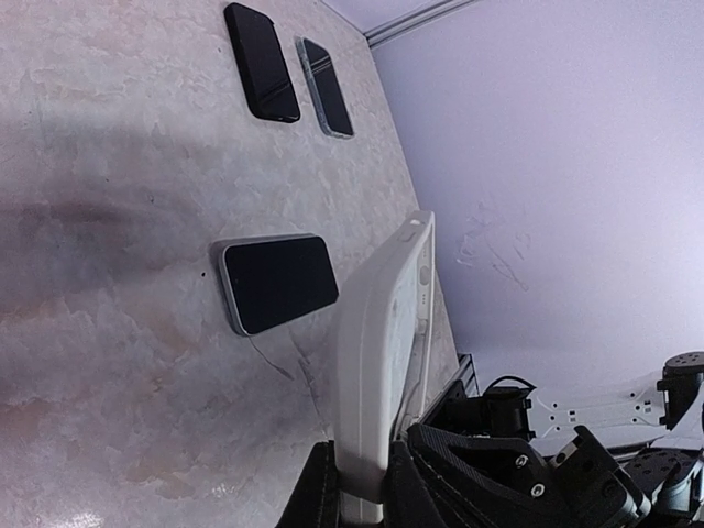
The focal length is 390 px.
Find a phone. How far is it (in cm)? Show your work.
Pixel: (277, 277)
Edge pixels: (267, 238), (288, 320)
Size in the image = sqrt((288 - 267)^2 + (320 - 238)^2) = 85 px
Actual size: about 7.2 cm
Distance from the camera = focal length * actual size / size in the image = 390 * 7.2 / 85 = 33.0 cm
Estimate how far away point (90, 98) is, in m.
0.21
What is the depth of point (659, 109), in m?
0.53
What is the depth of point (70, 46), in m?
0.19
